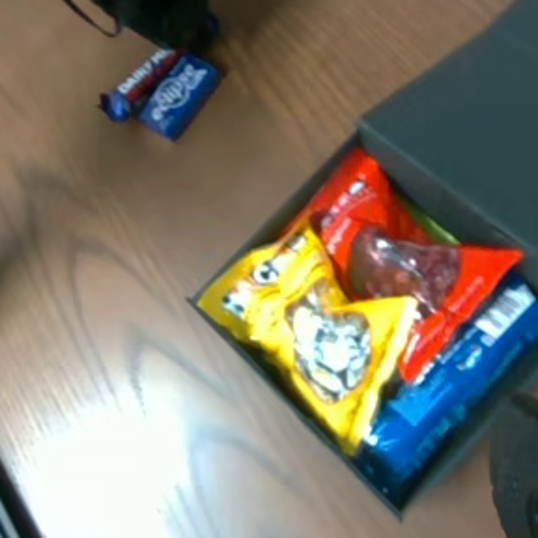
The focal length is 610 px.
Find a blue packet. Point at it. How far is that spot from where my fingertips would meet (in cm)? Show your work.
Where the fingertips would meet: at (183, 443), depth ≈ 9.5 cm
Blue packet: at (424, 411), depth ≈ 39.9 cm
Forward = object depth − fingertip depth = 39.9 − 9.5 = 30.4 cm
Right of the fingertips ≈ 15.9 cm
Down from the fingertips ≈ 9.1 cm
Straight-line distance = √(forward² + right² + down²) = √(30.4² + 15.9² + 9.1²) = 35.5 cm
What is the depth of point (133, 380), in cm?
52.4
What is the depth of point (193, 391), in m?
0.506
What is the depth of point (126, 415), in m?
0.517
